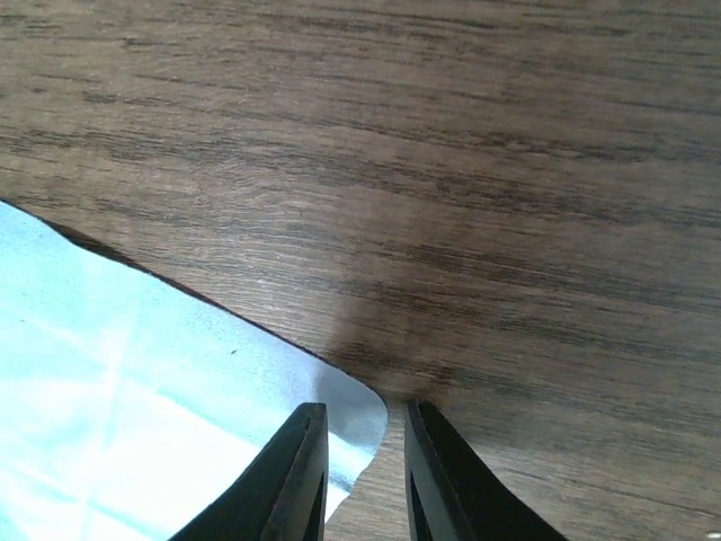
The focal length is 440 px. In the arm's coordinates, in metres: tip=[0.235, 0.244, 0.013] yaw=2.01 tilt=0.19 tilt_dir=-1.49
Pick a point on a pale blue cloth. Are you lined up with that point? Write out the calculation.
Pale blue cloth: pixel (143, 395)
Where the gripper would land: (367, 420)
Gap right in the picture ≈ -0.055 m
Gap up in the picture ≈ 0.000 m
Picture right, in the arm's axes = (cos(yaw), sin(yaw)) = (cos(2.01), sin(2.01)) = (-0.425, 0.905)
Picture up, in the arm's axes = (-sin(yaw), cos(yaw)) = (-0.905, -0.425)
Move = gap right · picture right + gap up · picture up = -0.055 · (-0.425, 0.905) + 0.000 · (-0.905, -0.425) = (0.023, -0.050) m
New position = tip + move = (0.235, 0.244) + (0.023, -0.050) = (0.258, 0.194) m
Length of the move = √(0.023² + (-0.050)²) = 0.055 m
Lined up (within 0.02 m)? 0.055 ≥ 0.02, so no
